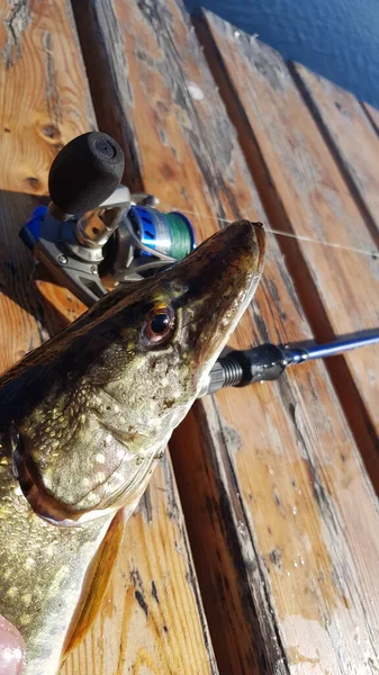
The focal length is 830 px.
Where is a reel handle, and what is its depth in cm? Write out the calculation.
Pixel: (84, 174)
Endpoints: (54, 215), (111, 138)
Size in the image = √((111 − 54)² + (215 − 138)²) = 96 px
Real size ≈ 4.1 cm
Depth = focal length × real size ÷ size in the image = 830 × 4.1 ÷ 96 = 35.4 cm
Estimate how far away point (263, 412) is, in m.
0.459
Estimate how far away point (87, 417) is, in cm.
31.2
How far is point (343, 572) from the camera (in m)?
0.428
